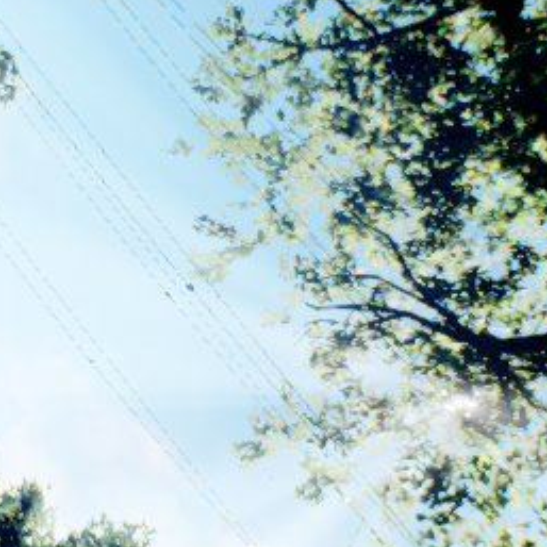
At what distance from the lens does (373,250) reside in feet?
47.2

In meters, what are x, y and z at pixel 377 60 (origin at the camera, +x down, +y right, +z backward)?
(-3.66, 1.64, -12.46)

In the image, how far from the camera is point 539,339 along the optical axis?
338 inches

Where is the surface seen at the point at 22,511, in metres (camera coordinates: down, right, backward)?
(16.40, -17.26, -43.92)

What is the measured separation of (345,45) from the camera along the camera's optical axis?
13992 millimetres

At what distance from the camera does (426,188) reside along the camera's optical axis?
12674 mm

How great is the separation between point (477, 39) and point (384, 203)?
3545 millimetres

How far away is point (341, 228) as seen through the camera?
45.9 ft

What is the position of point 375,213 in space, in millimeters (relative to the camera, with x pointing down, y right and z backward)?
(-1245, 1962, -15159)

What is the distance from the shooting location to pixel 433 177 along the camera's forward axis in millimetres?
12643

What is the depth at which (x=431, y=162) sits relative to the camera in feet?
37.5

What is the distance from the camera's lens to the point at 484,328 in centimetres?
1477

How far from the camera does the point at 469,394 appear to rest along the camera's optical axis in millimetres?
14398
